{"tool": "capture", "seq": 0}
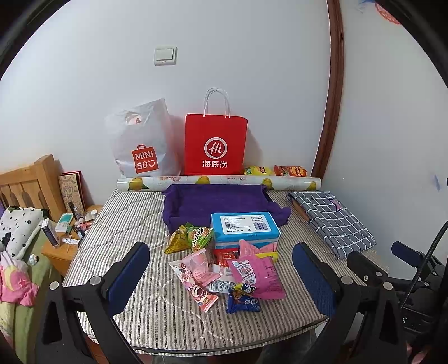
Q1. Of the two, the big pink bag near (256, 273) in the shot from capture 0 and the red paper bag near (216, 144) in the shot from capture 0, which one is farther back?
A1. the red paper bag

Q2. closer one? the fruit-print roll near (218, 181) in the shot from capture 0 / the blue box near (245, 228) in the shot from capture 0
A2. the blue box

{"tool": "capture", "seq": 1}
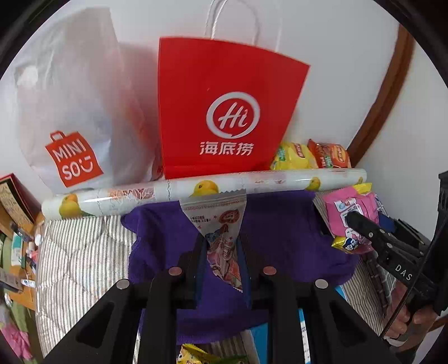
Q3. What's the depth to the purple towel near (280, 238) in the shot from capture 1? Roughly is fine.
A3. 29 cm

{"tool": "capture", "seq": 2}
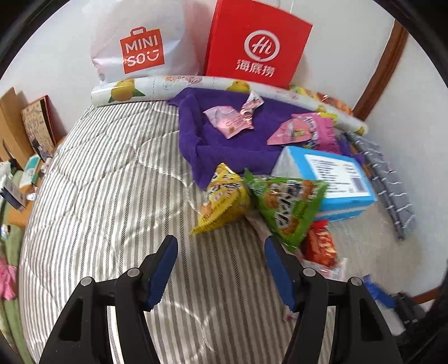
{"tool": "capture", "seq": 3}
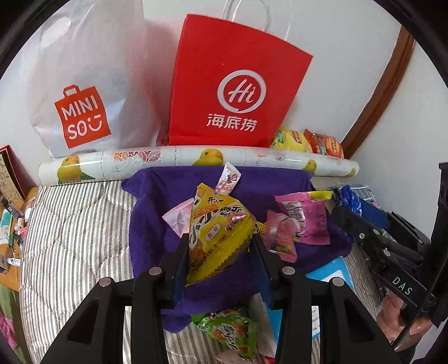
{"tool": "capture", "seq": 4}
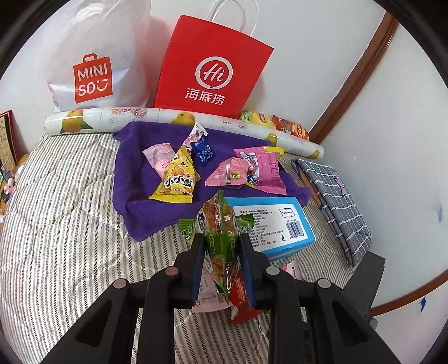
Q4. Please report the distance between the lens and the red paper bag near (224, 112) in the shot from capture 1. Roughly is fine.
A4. 24 cm

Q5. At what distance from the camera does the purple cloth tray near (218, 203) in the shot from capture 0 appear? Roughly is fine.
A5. 57 cm

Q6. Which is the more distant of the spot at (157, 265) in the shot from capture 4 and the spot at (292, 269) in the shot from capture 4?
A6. the spot at (292, 269) in the shot from capture 4

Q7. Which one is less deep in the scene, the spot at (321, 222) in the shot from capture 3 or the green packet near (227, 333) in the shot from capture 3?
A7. the green packet near (227, 333) in the shot from capture 3

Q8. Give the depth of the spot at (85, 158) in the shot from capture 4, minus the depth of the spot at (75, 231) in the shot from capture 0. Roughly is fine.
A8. -33 cm

